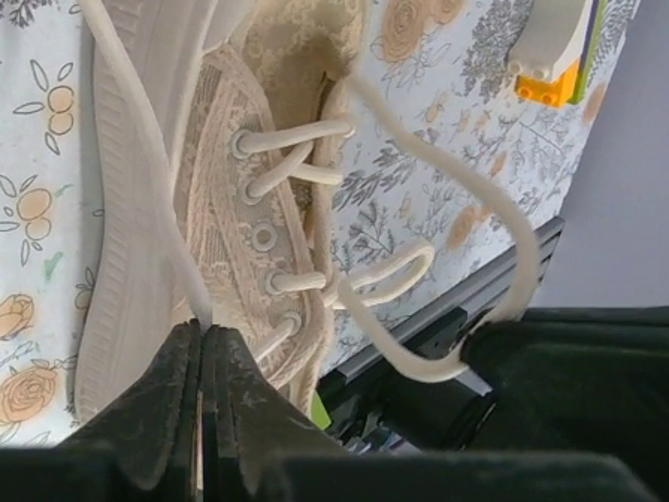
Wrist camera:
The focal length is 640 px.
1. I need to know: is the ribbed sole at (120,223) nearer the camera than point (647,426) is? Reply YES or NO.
NO
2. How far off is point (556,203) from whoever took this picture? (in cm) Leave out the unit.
69.7
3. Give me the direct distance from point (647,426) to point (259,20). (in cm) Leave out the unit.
14.8
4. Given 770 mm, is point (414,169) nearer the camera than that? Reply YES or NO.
YES
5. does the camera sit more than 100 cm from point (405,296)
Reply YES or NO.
NO
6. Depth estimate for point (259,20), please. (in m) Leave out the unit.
0.194
